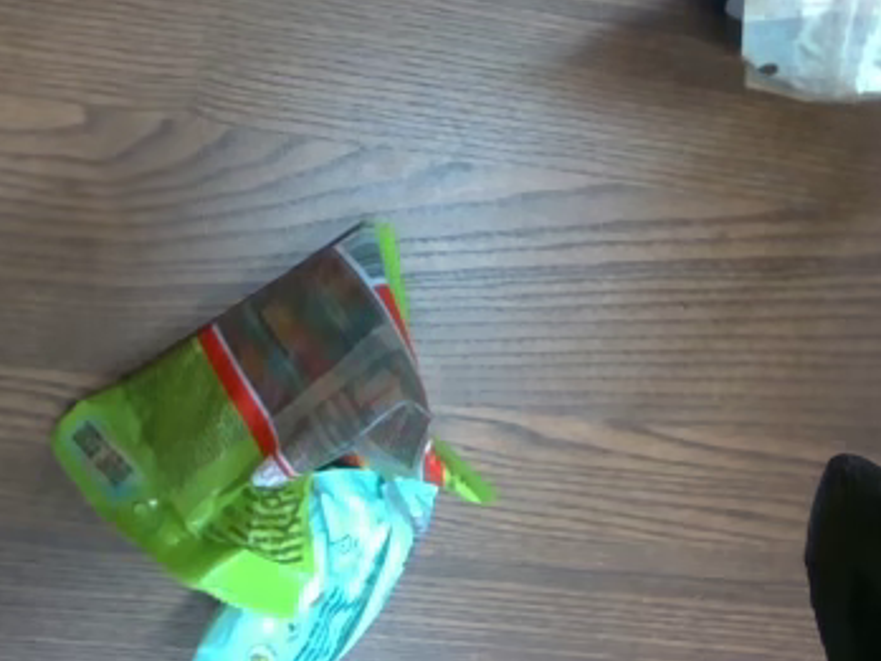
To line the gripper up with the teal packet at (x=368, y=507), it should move 0.2 cm right and 18.9 cm down.
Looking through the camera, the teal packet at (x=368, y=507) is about 34.1 cm away.
